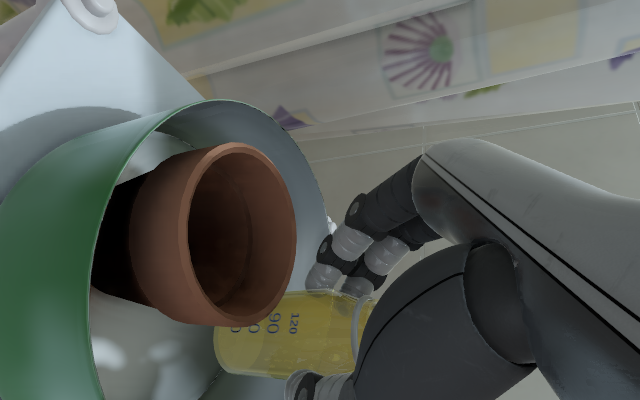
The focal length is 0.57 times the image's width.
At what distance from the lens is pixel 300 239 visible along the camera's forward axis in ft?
1.023

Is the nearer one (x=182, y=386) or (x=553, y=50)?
(x=182, y=386)

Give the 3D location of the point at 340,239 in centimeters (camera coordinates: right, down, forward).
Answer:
(1.2, 2.4, 22.8)

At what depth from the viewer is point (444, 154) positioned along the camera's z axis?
0.148m

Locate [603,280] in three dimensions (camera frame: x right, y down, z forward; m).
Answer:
(0.055, 0.016, 0.073)

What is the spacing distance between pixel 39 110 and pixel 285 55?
16.94 inches

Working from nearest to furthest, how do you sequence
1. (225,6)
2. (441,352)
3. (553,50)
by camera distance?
(441,352)
(553,50)
(225,6)

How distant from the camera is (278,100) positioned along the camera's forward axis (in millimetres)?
615

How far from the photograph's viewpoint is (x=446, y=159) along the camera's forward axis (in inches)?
5.65

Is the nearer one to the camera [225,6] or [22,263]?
[22,263]

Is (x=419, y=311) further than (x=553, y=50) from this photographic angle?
No

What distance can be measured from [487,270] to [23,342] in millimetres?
169

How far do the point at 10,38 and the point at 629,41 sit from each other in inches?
23.20

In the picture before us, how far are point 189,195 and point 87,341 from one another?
0.062 metres

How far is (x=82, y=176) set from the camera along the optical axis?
0.503ft

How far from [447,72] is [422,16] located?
3.10 inches

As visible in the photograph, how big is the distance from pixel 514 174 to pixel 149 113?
235 millimetres

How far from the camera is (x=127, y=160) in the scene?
0.145 meters

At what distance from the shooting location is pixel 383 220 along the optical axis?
0.663 ft

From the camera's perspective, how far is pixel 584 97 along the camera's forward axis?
0.551 meters

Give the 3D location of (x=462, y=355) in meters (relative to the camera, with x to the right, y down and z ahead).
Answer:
(0.036, 0.040, 0.095)

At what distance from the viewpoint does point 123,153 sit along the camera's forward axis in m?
0.150

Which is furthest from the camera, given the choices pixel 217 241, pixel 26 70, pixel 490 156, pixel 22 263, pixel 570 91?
pixel 570 91
